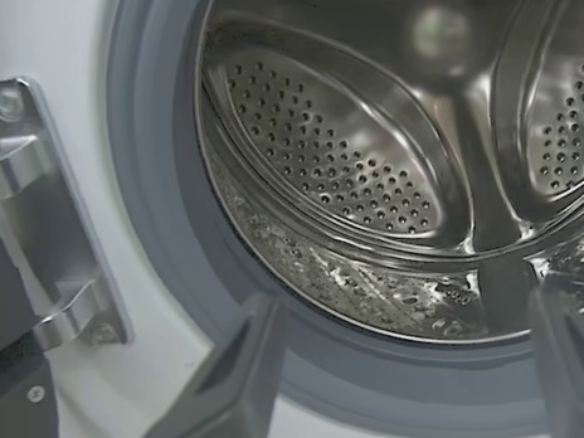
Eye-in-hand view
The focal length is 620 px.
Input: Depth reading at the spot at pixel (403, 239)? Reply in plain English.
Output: The distance between the lens and the spot at pixel (403, 239) is 737 mm.
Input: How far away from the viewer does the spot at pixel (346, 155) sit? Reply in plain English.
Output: The z-distance from the camera to the spot at pixel (346, 155) is 711 mm.
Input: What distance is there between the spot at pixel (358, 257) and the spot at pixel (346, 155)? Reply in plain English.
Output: The vector from the spot at pixel (358, 257) to the spot at pixel (346, 155) has a length of 119 mm.
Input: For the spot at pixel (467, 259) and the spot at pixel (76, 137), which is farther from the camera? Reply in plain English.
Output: Between the spot at pixel (467, 259) and the spot at pixel (76, 137), the greater distance from the camera belongs to the spot at pixel (467, 259).
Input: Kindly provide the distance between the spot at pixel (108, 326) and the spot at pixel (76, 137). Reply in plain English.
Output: Taking depth into account, the spot at pixel (108, 326) and the spot at pixel (76, 137) are 105 mm apart.
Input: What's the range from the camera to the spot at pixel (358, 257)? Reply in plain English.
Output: The distance between the lens and the spot at pixel (358, 257) is 730 mm.
